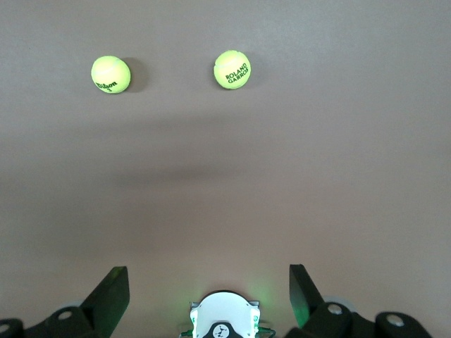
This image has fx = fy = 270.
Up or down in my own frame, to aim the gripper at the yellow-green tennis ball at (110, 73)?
up

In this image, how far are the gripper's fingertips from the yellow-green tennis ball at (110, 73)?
44.5 centimetres

